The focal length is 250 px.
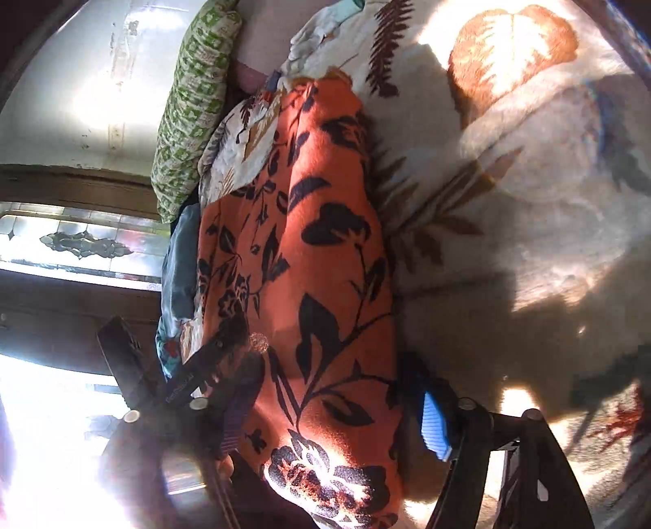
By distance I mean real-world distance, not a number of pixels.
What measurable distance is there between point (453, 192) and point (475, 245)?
3.1 centimetres

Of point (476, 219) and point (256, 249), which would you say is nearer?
point (476, 219)

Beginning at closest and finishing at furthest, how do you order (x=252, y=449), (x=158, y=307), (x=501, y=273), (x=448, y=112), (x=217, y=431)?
(x=217, y=431) → (x=501, y=273) → (x=448, y=112) → (x=252, y=449) → (x=158, y=307)

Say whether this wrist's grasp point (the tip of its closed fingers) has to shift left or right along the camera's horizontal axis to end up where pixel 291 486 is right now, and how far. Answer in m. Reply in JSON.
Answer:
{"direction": "left", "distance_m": 0.022}

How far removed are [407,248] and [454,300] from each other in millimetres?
39

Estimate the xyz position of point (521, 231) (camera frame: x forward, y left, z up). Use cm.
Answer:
(8.3, -8.2, 2.4)

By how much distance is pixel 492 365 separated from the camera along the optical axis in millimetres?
86

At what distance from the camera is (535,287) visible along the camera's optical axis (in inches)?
3.00

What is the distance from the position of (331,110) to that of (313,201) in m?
0.07

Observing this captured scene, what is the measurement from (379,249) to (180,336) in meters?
0.68

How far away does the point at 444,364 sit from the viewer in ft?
0.34

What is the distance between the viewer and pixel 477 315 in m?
0.10

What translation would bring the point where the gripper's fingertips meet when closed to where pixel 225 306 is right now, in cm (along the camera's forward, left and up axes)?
(8.0, 9.5, 1.9)

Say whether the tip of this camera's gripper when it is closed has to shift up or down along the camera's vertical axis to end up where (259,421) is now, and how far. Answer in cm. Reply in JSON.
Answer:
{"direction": "down", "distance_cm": 4.6}

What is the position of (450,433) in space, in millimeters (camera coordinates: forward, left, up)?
(65, -39, -48)

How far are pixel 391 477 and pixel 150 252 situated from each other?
1311mm

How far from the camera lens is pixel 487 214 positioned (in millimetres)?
96

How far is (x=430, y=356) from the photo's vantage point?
110mm

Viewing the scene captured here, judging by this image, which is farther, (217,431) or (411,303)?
(411,303)

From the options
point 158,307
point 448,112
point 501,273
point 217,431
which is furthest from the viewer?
point 158,307

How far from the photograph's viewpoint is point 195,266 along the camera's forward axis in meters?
0.54

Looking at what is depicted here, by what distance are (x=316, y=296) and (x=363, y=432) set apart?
0.06 m

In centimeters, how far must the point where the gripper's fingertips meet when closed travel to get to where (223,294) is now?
13.6

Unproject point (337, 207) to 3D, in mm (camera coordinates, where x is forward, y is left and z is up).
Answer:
(105, -3, 34)

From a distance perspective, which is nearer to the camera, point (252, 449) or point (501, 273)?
point (501, 273)

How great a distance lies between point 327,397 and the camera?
9.1 centimetres

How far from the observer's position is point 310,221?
0.340ft
